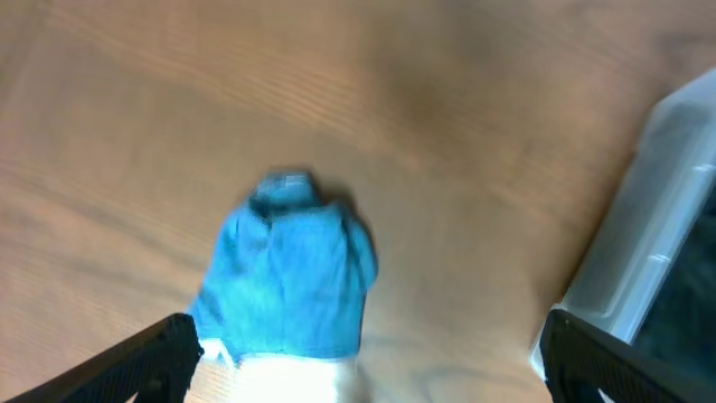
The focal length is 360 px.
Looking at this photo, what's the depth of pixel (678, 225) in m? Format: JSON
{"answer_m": 0.288}
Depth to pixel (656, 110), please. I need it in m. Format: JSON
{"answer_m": 0.419}
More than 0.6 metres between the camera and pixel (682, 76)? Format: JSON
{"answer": false}
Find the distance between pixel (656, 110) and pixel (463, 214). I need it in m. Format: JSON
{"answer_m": 0.257}
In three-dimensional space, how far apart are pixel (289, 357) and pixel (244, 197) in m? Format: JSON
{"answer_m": 0.185}
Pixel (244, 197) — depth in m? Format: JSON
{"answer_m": 0.421}
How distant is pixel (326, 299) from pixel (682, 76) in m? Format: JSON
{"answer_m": 0.486}
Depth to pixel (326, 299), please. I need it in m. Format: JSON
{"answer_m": 0.383}
